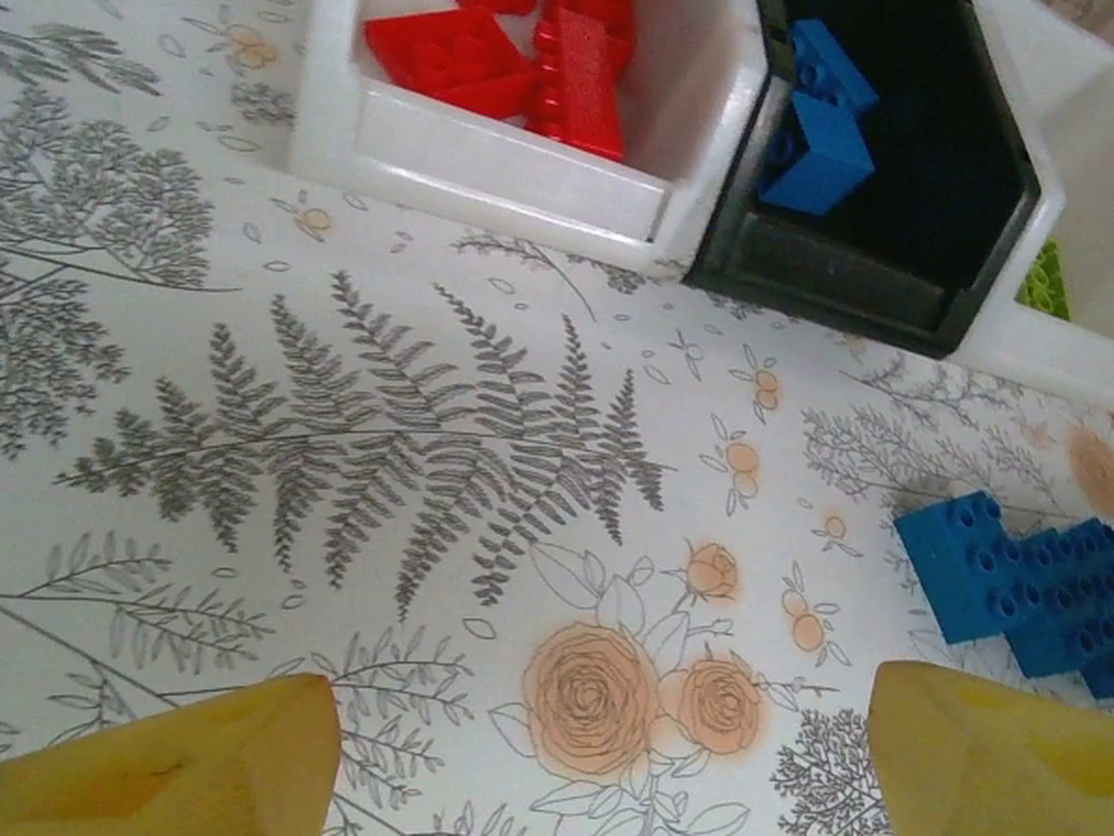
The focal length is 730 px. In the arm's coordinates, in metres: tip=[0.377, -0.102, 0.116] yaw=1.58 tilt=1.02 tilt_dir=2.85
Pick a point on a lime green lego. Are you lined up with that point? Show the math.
Lime green lego: pixel (1043, 291)
Where the gripper would land, going straight down: (420, 764)
Error right in the picture ≈ 0.265 m
Error up in the picture ≈ 0.209 m
Picture right, in the arm's axes = (cos(yaw), sin(yaw)) = (cos(1.58), sin(1.58)) = (-0.009, 1.000)
Picture up, in the arm's axes = (-sin(yaw), cos(yaw)) = (-1.000, -0.009)
Move = error right * picture right + error up * picture up = 0.265 * (-0.009, 1.000) + 0.209 * (-1.000, -0.009) = (-0.211, 0.263) m
Target = tip + move = (0.377, -0.102) + (-0.211, 0.263) = (0.166, 0.161) m
Length of the move = sqrt((-0.211)^2 + 0.263^2) = 0.337 m
Lined up (within 0.02 m)? 0.337 >= 0.02, so no
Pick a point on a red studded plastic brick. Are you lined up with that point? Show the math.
Red studded plastic brick: pixel (576, 113)
Where the gripper would land, going straight down: (420, 764)
Error right in the picture ≈ 0.021 m
Error up in the picture ≈ 0.192 m
Picture right, in the arm's axes = (cos(yaw), sin(yaw)) = (cos(1.58), sin(1.58)) = (-0.009, 1.000)
Picture up, in the arm's axes = (-sin(yaw), cos(yaw)) = (-1.000, -0.009)
Move = error right * picture right + error up * picture up = 0.021 * (-0.009, 1.000) + 0.192 * (-1.000, -0.009) = (-0.192, 0.019) m
Target = tip + move = (0.377, -0.102) + (-0.192, 0.019) = (0.185, -0.083) m
Length of the move = sqrt((-0.192)^2 + 0.019^2) = 0.193 m
Lined up (within 0.02 m)? 0.193 >= 0.02, so no
